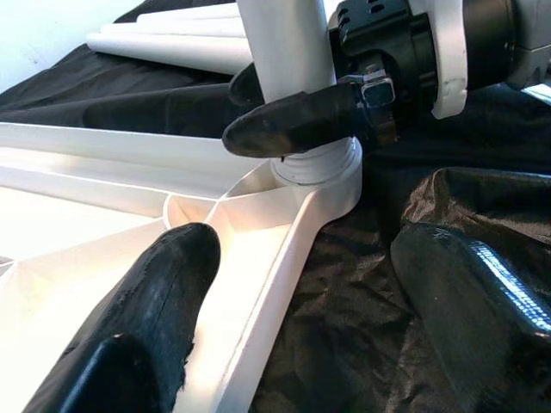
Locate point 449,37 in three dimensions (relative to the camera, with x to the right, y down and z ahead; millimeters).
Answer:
(63, -62, 128)

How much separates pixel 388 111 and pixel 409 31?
0.030 m

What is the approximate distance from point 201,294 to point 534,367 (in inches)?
2.85

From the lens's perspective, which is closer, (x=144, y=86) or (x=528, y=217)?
(x=528, y=217)

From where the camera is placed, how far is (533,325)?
2.23 inches

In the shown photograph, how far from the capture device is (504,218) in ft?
0.570

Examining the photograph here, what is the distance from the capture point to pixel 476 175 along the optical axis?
0.183 meters

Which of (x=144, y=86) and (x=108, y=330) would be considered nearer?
(x=108, y=330)

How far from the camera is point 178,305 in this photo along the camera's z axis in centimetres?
7.2

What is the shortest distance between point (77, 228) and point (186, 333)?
0.190 meters

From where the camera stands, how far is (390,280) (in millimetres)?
176

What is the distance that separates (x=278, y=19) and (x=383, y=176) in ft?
0.378

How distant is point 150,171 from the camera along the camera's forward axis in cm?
25.9

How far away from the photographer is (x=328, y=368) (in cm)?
15.8

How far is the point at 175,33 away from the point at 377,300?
370 mm

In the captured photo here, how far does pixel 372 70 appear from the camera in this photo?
13.7 centimetres

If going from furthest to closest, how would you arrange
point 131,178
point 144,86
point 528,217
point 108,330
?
point 144,86 > point 131,178 > point 528,217 > point 108,330

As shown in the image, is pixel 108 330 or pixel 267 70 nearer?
pixel 108 330

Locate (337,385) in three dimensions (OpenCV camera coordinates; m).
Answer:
(0.026, 0.079, 0.152)

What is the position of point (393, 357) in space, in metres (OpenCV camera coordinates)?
(0.051, 0.067, 0.153)

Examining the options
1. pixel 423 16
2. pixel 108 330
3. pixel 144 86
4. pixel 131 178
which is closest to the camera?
pixel 108 330

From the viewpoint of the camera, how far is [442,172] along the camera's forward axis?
193 millimetres

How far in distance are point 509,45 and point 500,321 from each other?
4.66 inches
